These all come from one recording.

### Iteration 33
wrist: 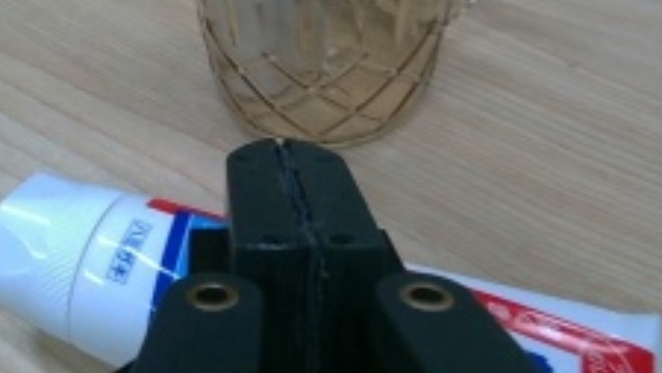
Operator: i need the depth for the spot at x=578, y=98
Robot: 0.209 meters
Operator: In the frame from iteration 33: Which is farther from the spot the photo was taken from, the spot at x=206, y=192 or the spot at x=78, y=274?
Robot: the spot at x=206, y=192

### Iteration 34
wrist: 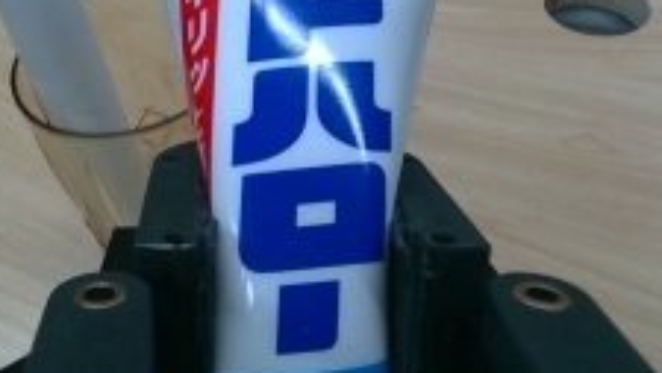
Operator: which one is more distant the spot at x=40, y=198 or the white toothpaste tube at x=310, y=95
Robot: the spot at x=40, y=198
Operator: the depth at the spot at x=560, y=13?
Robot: 0.352 meters

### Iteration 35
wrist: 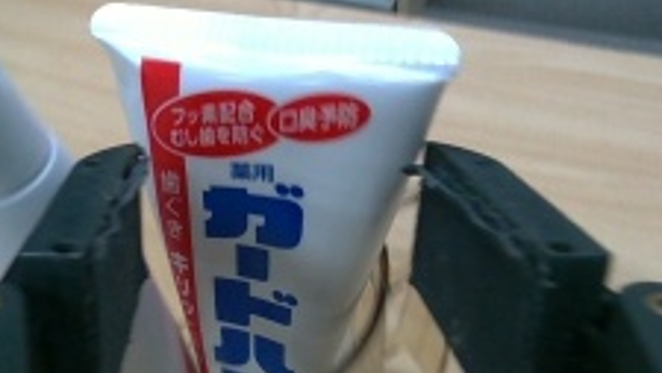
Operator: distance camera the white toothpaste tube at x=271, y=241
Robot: 0.105 meters
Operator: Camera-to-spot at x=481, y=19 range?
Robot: 1.463 meters
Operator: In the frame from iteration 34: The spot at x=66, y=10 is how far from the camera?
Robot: 0.163 meters
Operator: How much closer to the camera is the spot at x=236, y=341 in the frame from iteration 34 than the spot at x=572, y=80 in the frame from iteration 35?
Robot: 0.271 meters
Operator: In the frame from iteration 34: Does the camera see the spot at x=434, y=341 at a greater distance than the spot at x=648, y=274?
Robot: no
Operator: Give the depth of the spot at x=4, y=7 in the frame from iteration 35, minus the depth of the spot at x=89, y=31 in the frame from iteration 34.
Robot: 0.278 meters
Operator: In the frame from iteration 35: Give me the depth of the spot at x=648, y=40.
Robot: 1.371 meters
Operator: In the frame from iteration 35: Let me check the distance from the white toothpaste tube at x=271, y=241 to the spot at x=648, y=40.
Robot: 1.447 meters
